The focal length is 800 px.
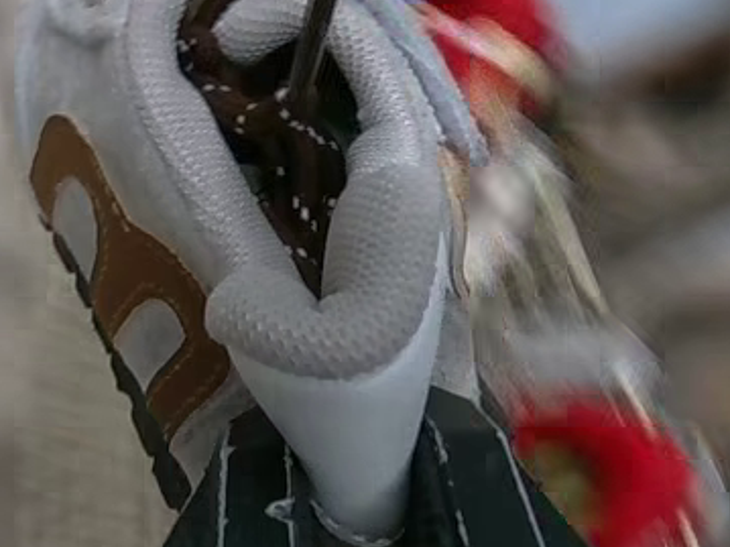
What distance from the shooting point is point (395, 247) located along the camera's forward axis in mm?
75

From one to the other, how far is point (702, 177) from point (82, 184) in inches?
9.74

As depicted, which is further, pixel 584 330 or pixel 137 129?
pixel 584 330

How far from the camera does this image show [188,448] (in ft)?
0.324

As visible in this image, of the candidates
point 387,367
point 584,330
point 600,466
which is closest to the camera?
point 387,367

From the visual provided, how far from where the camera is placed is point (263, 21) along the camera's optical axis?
9.5cm

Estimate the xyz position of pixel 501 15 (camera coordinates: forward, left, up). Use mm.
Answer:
(305, -49, 94)

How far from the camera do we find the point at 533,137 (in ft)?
1.026

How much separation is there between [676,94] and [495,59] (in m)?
0.075

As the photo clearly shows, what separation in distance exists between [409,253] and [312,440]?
0.77 inches

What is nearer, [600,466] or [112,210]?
[112,210]

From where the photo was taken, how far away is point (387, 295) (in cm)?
7.1

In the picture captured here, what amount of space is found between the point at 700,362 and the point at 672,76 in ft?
0.379

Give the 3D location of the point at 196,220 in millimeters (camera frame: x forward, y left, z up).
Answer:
(83, 18, 5)

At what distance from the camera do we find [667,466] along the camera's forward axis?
7.90 inches

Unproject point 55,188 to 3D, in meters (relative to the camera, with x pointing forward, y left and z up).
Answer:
(0.113, 0.045, 0.013)

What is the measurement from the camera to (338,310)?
70 mm

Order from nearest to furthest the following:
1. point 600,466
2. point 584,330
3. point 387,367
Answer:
point 387,367
point 600,466
point 584,330

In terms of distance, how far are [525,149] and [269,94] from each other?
22.7 cm

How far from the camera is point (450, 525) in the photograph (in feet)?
0.221

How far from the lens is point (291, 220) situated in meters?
0.089

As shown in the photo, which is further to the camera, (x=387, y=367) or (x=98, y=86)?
(x=98, y=86)

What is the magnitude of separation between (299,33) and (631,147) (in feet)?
0.812
